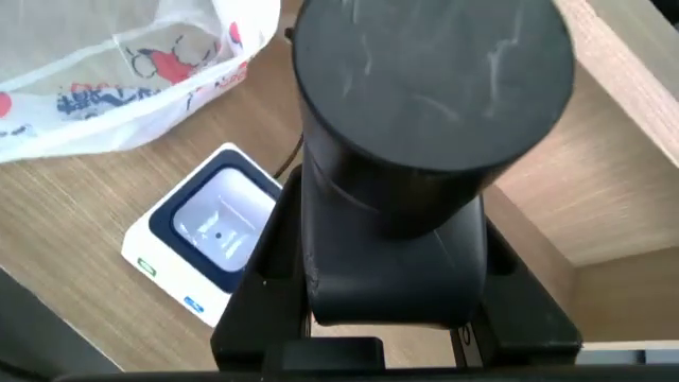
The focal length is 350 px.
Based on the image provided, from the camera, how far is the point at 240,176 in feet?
0.960

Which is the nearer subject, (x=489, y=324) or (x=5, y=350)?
(x=489, y=324)

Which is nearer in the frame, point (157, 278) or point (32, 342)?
point (157, 278)

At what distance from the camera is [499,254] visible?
0.089 meters

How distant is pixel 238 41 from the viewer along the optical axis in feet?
0.999

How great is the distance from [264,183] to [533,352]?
10.05 inches

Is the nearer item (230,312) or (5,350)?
(230,312)

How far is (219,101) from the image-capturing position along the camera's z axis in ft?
1.189

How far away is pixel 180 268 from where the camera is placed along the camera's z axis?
0.848 ft

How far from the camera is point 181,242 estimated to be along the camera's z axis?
257mm

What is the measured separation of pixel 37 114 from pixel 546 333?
0.388 m

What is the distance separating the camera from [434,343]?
366mm

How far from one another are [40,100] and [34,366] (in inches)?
30.31

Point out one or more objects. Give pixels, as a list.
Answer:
- black can (431, 90)

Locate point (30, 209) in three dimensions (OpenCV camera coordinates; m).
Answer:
(-0.239, 0.015, 0.262)

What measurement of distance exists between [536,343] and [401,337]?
30.9 cm

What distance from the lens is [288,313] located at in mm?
75

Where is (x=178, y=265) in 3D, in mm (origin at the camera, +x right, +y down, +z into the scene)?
(-121, 57, 258)
